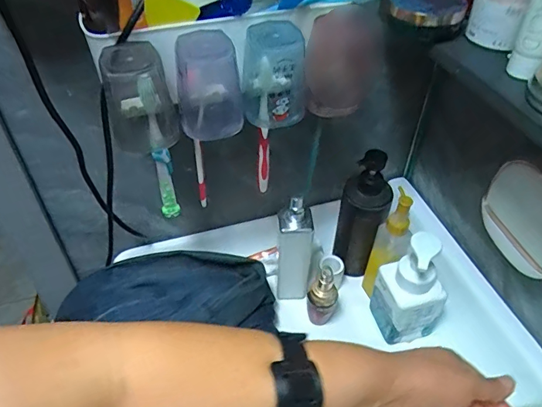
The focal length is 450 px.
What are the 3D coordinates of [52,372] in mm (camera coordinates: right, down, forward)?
(-112, 87, 232)

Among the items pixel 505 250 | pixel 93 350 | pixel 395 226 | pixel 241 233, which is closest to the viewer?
pixel 93 350

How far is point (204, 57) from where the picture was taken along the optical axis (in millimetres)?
382

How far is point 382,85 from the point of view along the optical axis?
0.614 meters

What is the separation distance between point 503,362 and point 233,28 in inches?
25.37

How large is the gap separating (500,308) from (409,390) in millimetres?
444

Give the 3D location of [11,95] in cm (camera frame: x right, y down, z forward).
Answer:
(-27.7, -11.5, 48.1)

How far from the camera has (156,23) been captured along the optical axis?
0.394 meters

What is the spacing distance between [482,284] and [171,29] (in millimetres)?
612

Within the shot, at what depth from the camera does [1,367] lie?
219 millimetres

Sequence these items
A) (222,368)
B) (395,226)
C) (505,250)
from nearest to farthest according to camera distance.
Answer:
(222,368)
(505,250)
(395,226)

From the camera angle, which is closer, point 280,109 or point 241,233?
point 280,109

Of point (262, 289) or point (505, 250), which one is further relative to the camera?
point (262, 289)

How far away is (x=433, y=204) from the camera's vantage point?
0.690 m

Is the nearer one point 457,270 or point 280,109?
point 280,109

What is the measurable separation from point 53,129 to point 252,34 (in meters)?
0.272

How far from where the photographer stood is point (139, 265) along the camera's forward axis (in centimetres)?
62.3

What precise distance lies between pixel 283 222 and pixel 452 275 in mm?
351

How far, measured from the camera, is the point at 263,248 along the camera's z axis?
70.7 cm

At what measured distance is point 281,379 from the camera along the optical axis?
0.300 metres

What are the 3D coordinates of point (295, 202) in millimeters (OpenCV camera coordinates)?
(29, -1, 537)

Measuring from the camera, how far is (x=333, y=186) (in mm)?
719

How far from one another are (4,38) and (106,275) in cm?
31.5
